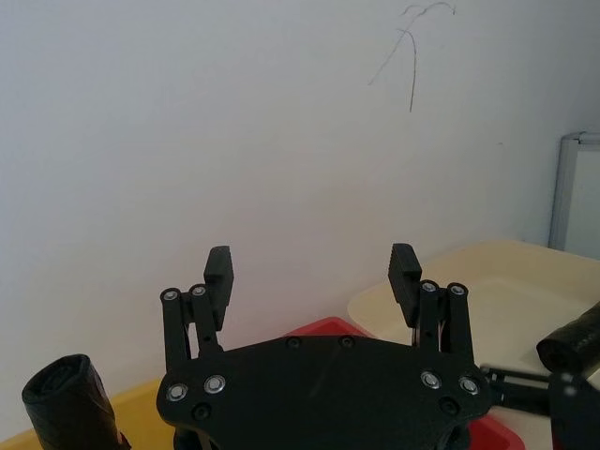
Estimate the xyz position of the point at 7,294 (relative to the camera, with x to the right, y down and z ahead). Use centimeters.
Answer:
(-28.1, 7.2, 34.8)

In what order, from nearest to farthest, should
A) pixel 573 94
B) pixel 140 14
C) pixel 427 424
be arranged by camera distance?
pixel 427 424, pixel 140 14, pixel 573 94

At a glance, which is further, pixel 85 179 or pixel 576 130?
pixel 576 130

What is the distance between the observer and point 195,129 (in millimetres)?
392

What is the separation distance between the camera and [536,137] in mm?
686

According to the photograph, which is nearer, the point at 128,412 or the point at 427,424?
the point at 427,424

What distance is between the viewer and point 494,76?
0.590 m

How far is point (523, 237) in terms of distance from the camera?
0.758 metres

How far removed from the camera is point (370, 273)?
1.940 ft

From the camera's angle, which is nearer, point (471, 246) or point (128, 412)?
point (128, 412)

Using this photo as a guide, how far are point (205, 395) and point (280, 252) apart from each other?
1.285ft

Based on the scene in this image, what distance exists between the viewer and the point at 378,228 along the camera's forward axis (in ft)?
1.850

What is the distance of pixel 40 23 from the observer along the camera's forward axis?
30.6 centimetres

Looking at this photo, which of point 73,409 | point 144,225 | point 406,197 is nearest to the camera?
point 73,409

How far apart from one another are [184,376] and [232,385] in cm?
1.5

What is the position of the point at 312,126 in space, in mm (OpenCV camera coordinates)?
(14, -116, 459)

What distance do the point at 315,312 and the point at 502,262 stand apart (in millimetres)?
342

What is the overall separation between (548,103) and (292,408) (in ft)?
2.580

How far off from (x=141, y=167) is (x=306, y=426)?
34.3 centimetres

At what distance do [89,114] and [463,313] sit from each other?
0.353 metres

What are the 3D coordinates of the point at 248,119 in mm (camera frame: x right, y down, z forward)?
(-59, -113, 417)

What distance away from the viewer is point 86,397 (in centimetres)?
25.1

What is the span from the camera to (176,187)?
40.0cm
